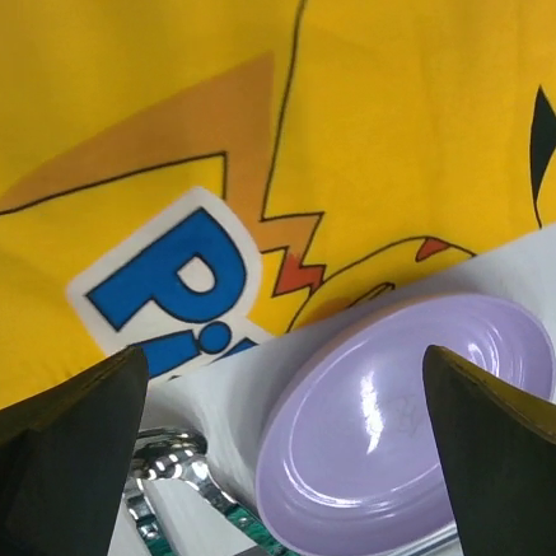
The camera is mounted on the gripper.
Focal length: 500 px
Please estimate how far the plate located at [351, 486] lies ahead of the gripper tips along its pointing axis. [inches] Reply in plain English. 1.4 in ahead.
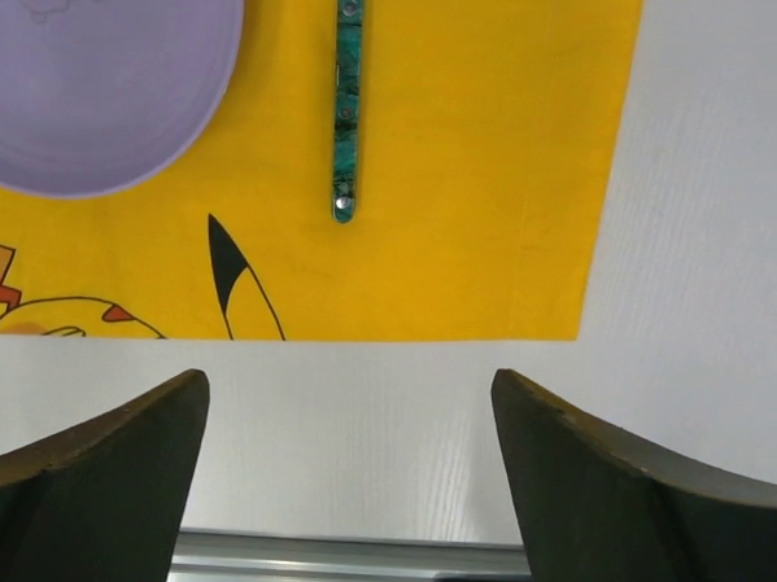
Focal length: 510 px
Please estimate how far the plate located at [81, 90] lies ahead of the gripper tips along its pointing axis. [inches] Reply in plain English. 6.8 in ahead.
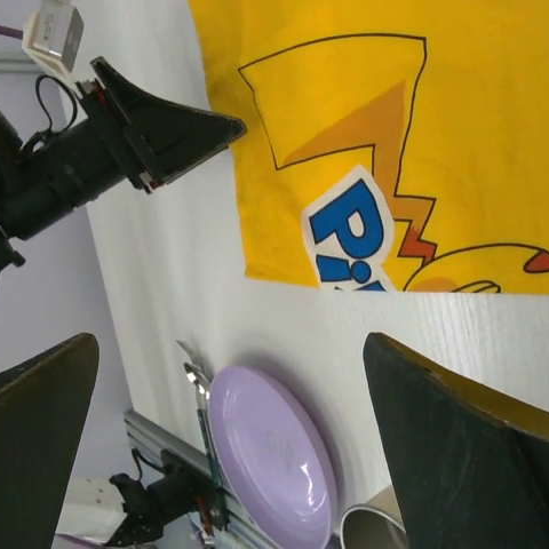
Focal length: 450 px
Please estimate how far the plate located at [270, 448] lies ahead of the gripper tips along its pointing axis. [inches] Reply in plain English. 3.5 in ahead.
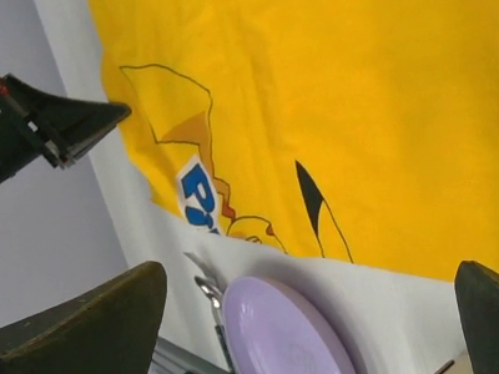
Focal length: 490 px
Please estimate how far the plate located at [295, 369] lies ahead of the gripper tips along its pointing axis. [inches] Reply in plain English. 4.2 in ahead.
